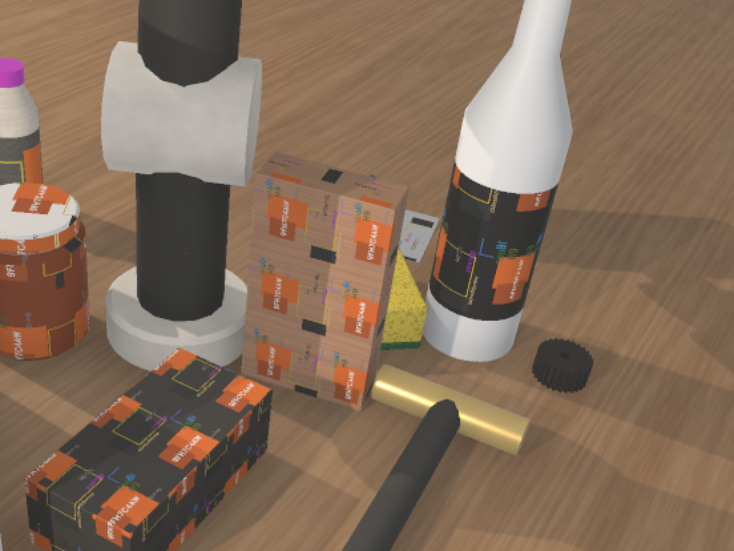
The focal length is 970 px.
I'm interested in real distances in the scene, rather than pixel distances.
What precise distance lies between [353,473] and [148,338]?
173 mm

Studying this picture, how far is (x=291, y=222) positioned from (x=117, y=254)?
0.249 metres

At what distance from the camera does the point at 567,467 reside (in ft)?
2.208

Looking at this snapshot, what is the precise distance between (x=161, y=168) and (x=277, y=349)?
152 mm

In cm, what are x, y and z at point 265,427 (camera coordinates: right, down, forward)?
(-6.6, 9.9, 62.9)

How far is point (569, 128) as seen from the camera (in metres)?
0.675

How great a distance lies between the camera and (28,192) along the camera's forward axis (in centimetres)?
67.7

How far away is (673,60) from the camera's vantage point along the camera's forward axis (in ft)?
4.564

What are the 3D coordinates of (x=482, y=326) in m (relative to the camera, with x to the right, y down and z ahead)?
(0.087, 0.039, 0.739)

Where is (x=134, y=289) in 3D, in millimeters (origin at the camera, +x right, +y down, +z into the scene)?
(-173, 10, 719)

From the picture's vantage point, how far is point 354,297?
2.106 feet

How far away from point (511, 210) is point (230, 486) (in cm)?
26.9

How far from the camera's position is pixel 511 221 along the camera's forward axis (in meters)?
0.688

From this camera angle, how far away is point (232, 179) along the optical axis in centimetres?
62.8

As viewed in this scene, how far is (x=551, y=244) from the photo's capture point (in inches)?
36.39

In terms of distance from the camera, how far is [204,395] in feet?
1.976
